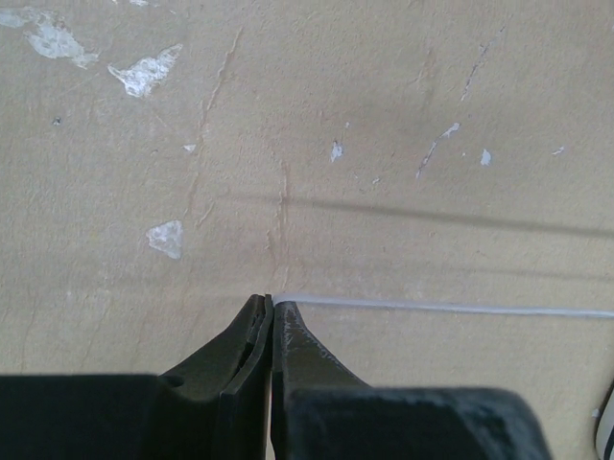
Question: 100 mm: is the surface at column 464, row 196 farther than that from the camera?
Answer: Yes.

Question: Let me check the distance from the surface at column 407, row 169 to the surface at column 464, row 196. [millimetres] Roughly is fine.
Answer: About 32 mm, straight-line.

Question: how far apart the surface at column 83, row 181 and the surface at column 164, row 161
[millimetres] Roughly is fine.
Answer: 36 mm or so.

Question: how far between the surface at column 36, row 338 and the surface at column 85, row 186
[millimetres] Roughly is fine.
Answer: Roughly 76 mm.

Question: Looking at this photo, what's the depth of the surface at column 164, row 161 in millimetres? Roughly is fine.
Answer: 177 mm.

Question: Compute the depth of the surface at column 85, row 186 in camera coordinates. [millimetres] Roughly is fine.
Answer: Around 174 mm.

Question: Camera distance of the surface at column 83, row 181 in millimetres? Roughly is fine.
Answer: Looks like 174 mm.

